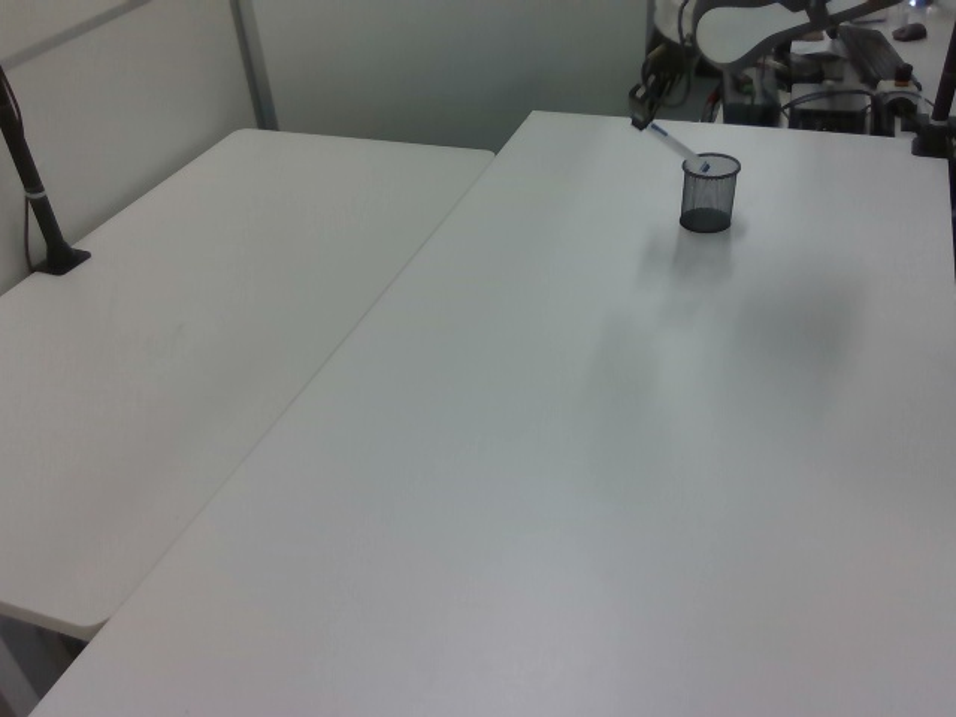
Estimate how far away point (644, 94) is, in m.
1.287
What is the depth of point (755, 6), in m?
1.027
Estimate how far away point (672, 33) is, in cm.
120.2
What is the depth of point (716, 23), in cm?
105.6
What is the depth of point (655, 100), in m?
1.318
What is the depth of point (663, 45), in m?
1.235
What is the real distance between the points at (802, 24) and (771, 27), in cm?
3.4
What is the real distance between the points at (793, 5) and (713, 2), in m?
0.096
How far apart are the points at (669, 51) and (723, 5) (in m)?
0.185
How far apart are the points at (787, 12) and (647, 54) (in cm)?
28.1
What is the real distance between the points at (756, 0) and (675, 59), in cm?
21.7
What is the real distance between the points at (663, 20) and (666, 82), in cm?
10.6
